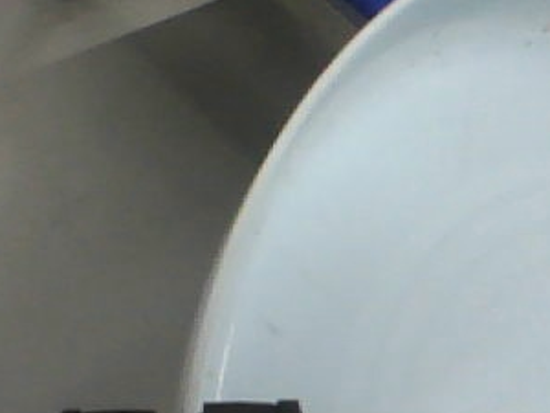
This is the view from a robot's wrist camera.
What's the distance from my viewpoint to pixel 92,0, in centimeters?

roughly 189.5 centimeters

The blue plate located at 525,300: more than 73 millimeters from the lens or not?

yes

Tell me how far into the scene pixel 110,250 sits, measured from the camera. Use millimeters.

roughly 1490 millimeters

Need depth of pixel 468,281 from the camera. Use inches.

roughly 6.5 inches

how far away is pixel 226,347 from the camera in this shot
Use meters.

roughly 0.135 meters

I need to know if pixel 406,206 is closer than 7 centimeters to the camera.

no

